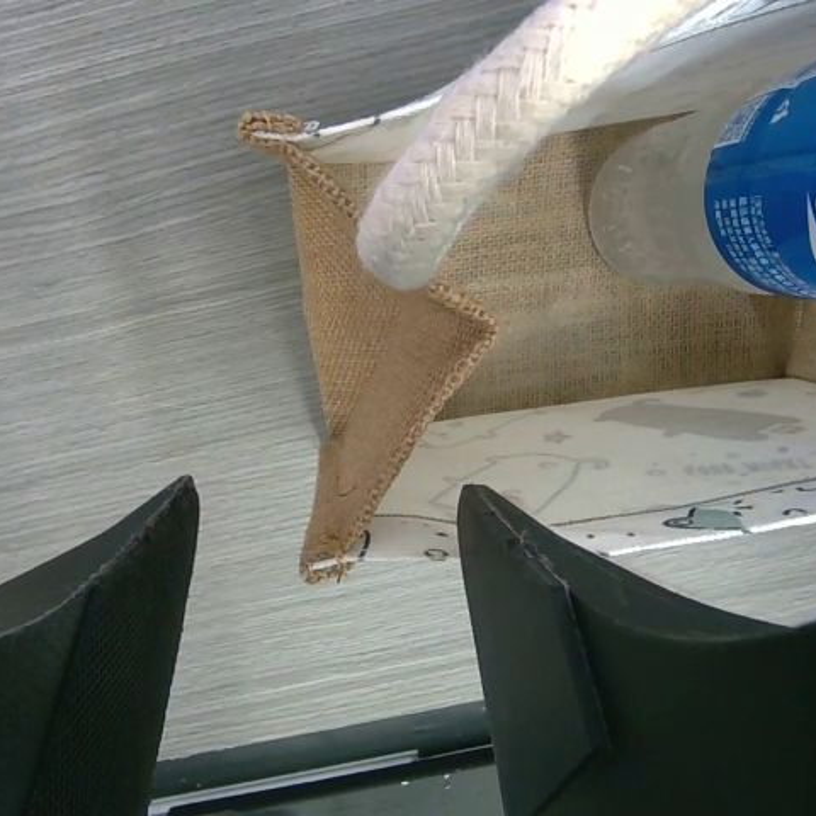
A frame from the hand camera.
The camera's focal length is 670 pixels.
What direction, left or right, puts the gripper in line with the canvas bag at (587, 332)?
I'm going with right.
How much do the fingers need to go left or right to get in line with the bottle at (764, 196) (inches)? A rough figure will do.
4 inches right, approximately.
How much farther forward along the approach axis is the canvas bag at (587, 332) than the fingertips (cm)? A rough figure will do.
13 centimetres.
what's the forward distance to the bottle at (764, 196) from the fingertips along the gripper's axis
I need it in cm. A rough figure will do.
The bottle at (764, 196): 7 centimetres.
